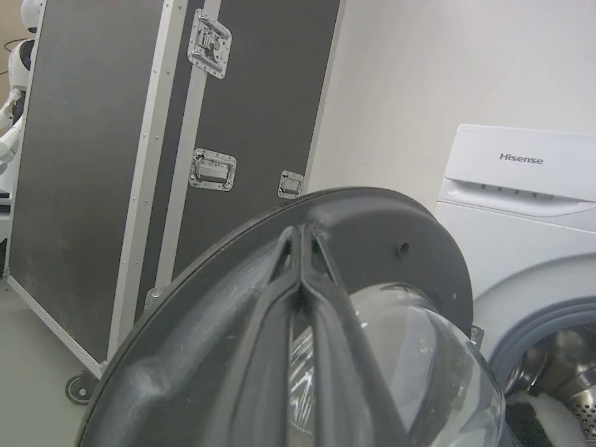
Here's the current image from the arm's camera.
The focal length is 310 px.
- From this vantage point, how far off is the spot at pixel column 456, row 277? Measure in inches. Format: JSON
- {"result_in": 13.8}
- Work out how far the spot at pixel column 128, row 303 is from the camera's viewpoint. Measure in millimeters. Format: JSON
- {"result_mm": 732}
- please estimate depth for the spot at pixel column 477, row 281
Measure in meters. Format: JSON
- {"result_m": 0.453}
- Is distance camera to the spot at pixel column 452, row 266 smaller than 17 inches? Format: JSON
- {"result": true}
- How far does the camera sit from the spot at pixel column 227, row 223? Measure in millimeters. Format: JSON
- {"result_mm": 917}
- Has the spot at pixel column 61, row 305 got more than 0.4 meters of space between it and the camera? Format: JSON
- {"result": true}
